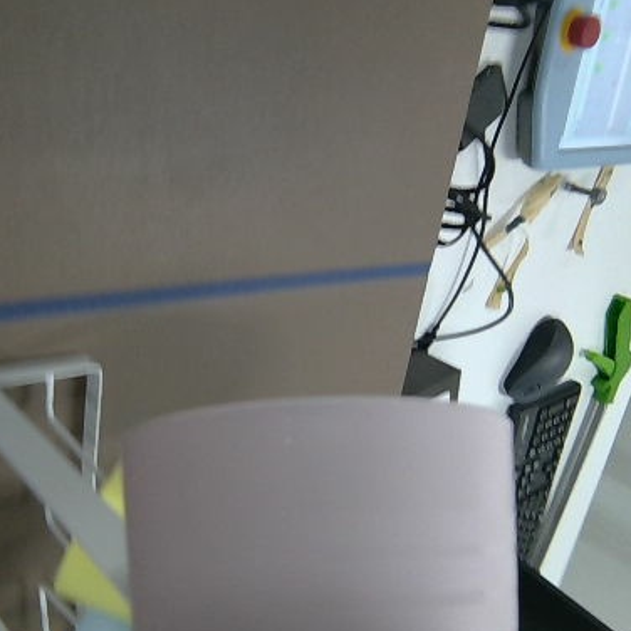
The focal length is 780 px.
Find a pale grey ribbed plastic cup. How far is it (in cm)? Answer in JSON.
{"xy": [324, 542], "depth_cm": 10.0}
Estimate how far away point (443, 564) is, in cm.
10.4
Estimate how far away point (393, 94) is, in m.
0.466
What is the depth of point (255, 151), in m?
0.419
